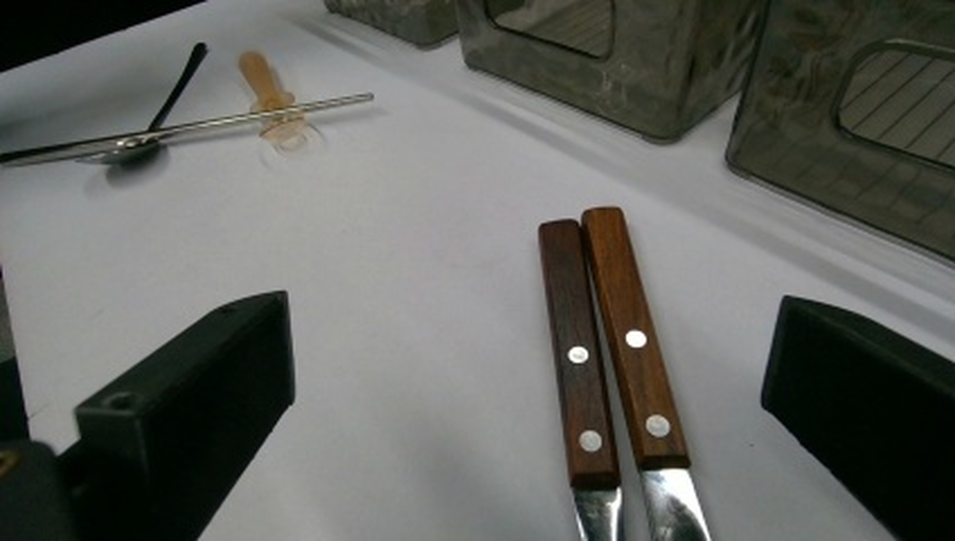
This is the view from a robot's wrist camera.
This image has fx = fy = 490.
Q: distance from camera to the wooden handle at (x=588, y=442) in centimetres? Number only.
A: 12.7
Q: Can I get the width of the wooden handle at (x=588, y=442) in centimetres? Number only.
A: 1.2
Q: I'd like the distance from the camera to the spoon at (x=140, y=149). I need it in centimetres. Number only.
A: 27.9
